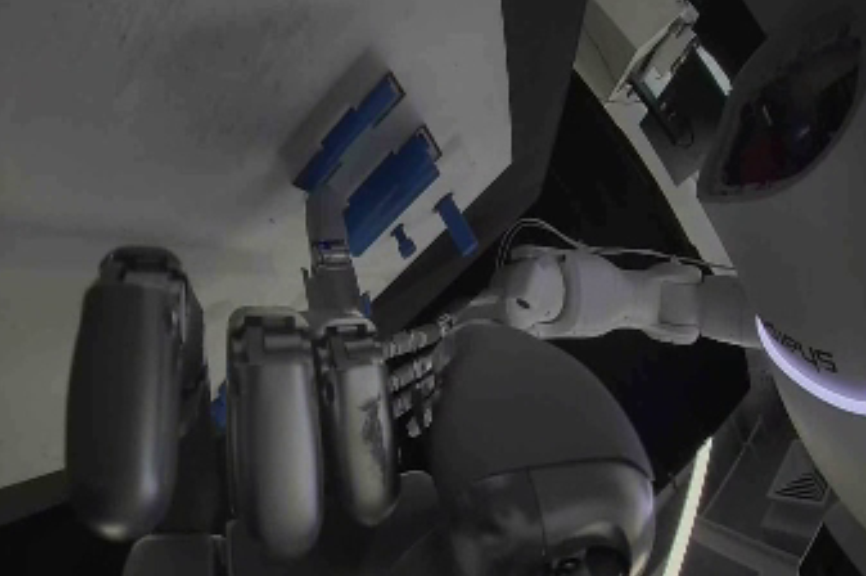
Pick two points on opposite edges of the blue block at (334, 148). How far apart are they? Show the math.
Real size ~ 6.0 cm
Edge pixels: (300, 186), (398, 80)
Apparent size = sqrt((398 - 300)**2 + (186 - 80)**2) = 144 px
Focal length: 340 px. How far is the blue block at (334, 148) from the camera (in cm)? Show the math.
Distance from the camera = focal length * real size / apparent size = 340 * 6.0 / 144 = 14.2 cm
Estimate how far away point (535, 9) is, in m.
0.195
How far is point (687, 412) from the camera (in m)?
1.048
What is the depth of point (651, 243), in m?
1.106
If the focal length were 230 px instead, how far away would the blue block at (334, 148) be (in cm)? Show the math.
Distance from the camera = focal length * real size / apparent size = 230 * 6.0 / 144 = 9.6 cm
